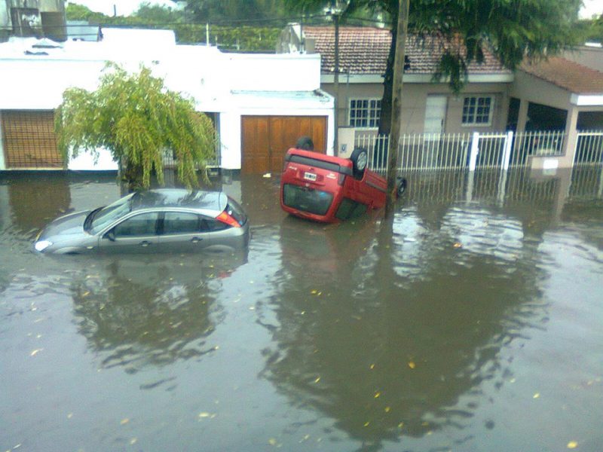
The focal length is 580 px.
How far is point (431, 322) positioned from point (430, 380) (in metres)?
1.65

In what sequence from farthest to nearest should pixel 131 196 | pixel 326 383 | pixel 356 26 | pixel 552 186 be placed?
pixel 356 26 → pixel 552 186 → pixel 131 196 → pixel 326 383

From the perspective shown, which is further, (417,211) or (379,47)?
(379,47)

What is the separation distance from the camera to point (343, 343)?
8172mm

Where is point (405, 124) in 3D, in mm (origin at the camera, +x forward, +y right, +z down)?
(23922, 4270, -4147)

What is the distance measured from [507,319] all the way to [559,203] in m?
7.77

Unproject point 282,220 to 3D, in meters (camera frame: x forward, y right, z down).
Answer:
(13.76, -0.45, -0.13)

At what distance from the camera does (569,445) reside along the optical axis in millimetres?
6098

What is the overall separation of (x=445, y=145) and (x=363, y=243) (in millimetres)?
13395

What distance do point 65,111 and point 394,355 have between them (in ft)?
28.3

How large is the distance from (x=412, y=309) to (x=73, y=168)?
12.4 meters

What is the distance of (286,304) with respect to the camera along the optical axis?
9359 mm

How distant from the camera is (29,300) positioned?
936cm

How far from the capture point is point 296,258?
37.4ft

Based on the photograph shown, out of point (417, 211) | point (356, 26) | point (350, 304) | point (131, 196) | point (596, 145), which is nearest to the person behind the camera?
point (350, 304)

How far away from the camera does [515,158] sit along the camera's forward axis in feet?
68.1

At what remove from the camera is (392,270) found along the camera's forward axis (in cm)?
1084

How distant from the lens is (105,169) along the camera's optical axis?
17719 mm

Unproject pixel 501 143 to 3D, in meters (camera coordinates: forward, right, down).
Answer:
(21.55, 7.37, -3.04)

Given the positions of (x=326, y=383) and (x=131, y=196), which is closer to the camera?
(x=326, y=383)

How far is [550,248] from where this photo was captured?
12.0m

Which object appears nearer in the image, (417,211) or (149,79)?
(149,79)

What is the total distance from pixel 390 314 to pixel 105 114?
6.86m
